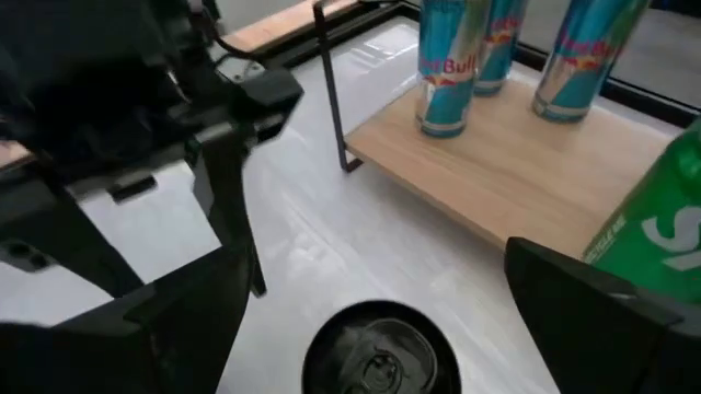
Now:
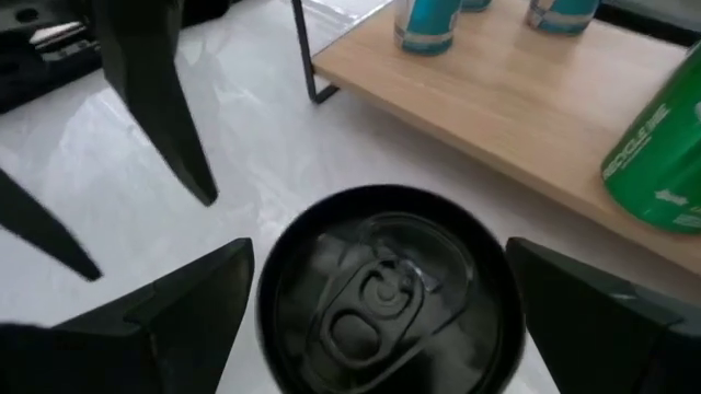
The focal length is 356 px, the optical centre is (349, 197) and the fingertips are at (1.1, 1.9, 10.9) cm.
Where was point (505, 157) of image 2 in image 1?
[503, 237]
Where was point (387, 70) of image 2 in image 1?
[406, 151]
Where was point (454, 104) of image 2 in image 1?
[462, 185]
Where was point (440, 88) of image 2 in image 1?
[452, 169]
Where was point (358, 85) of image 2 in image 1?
[381, 165]
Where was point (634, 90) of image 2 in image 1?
[623, 178]
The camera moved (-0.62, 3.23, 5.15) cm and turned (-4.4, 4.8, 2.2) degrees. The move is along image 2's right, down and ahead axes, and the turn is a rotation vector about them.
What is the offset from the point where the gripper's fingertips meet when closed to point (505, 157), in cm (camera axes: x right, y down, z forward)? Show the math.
In image 1: (503, 237)
Lens distortion: small
Without the rotation = (503, 237) rotated by (4.4, -4.8, -2.2) degrees = (469, 204)
Disparity in y = 204 − 157 = 47 px
Pixels from centre = 204 − 197 = 7 px
Depth = (focal length × move down − pixels from centre × move ahead) ÷ disparity = (356 × 3.23 − 7 × 5.15) ÷ 47 = (1149.88 − 36.05) ÷ 47 = 1113.83 ÷ 47 = 23.7 cm
Right of the camera = (x − centre x) × depth ÷ focal length = (505 − 349) × 23.7 ÷ 356 = 10.4 cm
Down from the camera = (y − centre y) × depth ÷ focal length = (157 − 197) × 23.7 ÷ 356 = -2.7 cm
Offset = (right, down, depth) − fingertips = (10.4, -2.7, 23.7) − (1.1, 1.9, 10.9) = (9.3, -4.6, 12.8) cm
If I closed now, would that point be between the fingertips? no
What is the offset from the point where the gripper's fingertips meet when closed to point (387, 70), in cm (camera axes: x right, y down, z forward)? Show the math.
In image 1: (406, 151)
Lens distortion: small
Without the rotation = (406, 151) rotated by (4.4, -4.8, -2.2) degrees = (374, 122)
Disparity in y = 122 − 70 = 52 px
Pixels from centre = 122 − 197 = -75 px
Depth = (focal length × move down − pixels from centre × move ahead) ÷ disparity = (356 × 3.23 − (-75) × 5.15) ÷ 52 = (1149.88 − (-386.25)) ÷ 52 = 1536.13 ÷ 52 = 29.5 cm
Right of the camera = (x − centre x) × depth ÷ focal length = (387 − 349) × 29.5 ÷ 356 = 3.1 cm
Down from the camera = (y − centre y) × depth ÷ focal length = (70 − 197) × 29.5 ÷ 356 = -10.5 cm
Offset = (right, down, depth) − fingertips = (3.1, -10.5, 29.5) − (1.1, 1.9, 10.9) = (2.0, -12.4, 18.6) cm
If I closed now, would that point be between the fingertips? no
